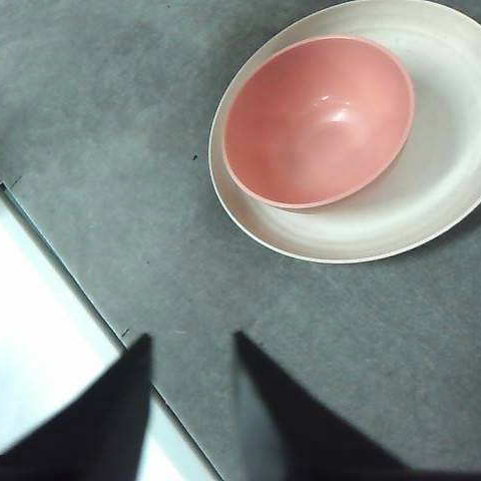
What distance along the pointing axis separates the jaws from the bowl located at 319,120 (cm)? 24
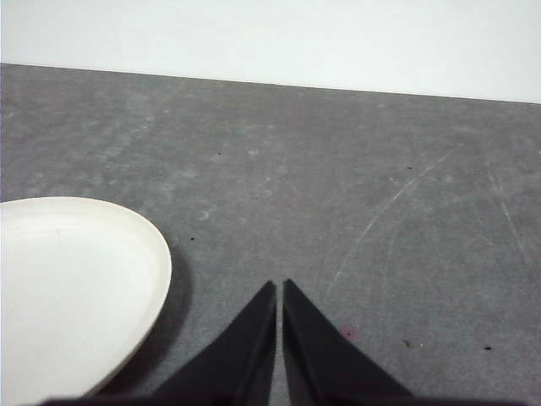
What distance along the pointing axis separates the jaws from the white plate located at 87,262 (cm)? 15
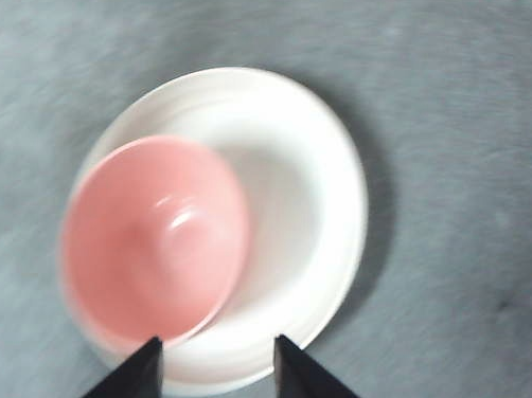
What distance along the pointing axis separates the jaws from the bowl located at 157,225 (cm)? 19
